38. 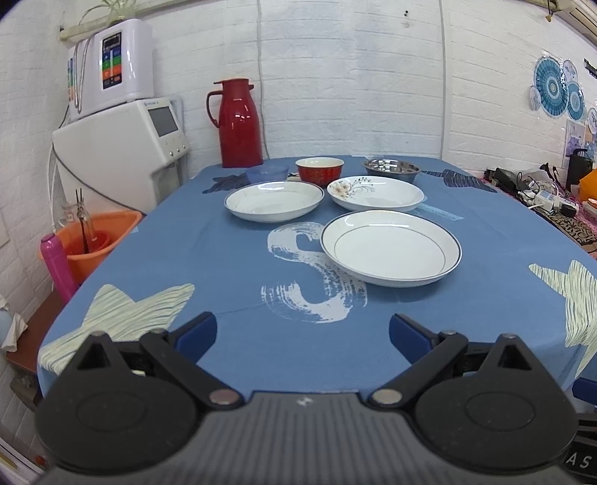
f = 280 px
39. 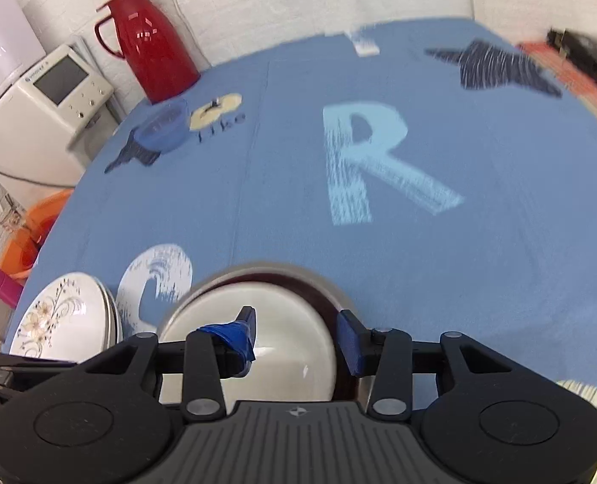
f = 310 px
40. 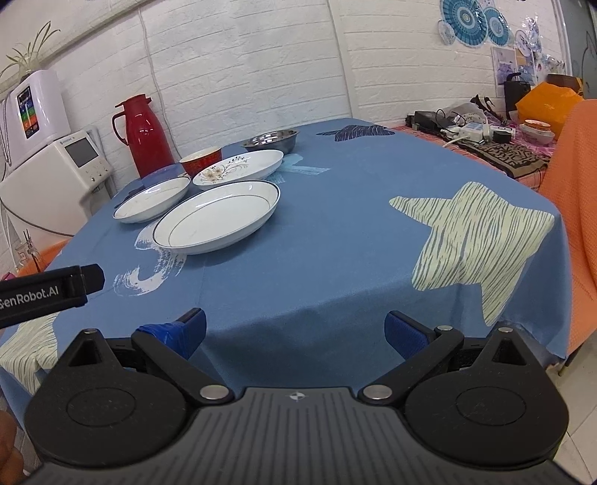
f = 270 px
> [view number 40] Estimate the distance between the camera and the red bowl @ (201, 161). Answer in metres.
roughly 0.581 m
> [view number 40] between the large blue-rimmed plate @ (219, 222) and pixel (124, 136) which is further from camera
pixel (124, 136)
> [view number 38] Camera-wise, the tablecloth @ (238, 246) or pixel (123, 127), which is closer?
the tablecloth @ (238, 246)
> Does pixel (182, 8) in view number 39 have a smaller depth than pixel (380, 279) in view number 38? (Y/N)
N
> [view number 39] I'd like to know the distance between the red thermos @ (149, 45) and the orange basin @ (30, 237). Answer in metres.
roughly 0.609 m
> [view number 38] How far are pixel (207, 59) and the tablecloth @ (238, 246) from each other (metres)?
roughly 0.788 m
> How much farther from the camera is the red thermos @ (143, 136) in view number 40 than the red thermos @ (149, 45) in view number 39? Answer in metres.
0.236 m
